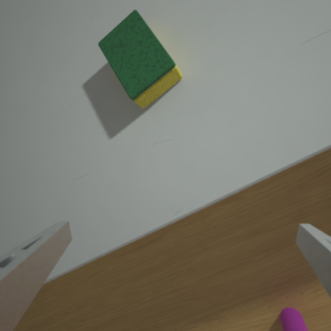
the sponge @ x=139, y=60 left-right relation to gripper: Left.
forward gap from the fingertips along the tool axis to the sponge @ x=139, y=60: 190 mm.
